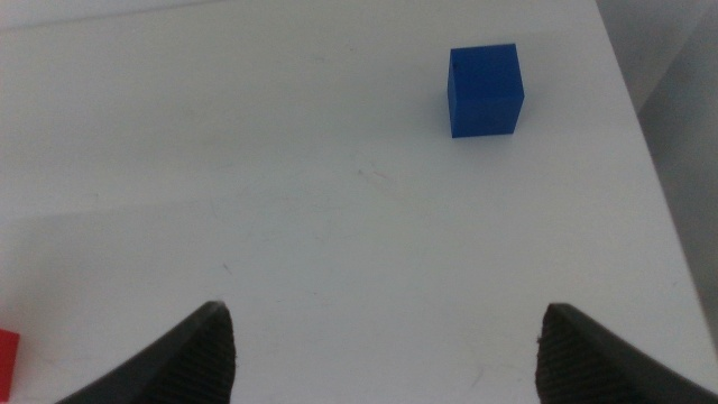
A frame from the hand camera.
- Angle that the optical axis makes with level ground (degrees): 63
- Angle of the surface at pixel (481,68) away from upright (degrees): 89
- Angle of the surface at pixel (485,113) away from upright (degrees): 2
